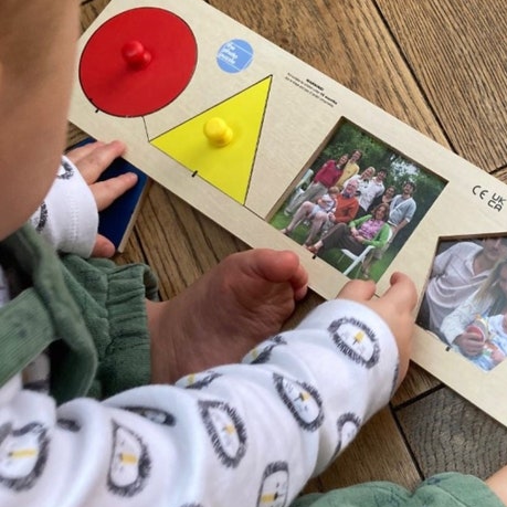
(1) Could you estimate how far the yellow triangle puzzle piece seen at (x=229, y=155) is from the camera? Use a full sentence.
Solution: In camera coordinates, the yellow triangle puzzle piece seen at (x=229, y=155) has a depth of 76.0 cm.
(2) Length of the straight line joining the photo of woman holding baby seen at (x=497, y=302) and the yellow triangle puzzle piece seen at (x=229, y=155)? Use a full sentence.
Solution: The photo of woman holding baby seen at (x=497, y=302) and the yellow triangle puzzle piece seen at (x=229, y=155) sit about 19.9 cm from each other.
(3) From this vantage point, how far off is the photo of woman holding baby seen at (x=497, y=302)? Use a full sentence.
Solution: The photo of woman holding baby seen at (x=497, y=302) sits 70.8 cm from the camera.
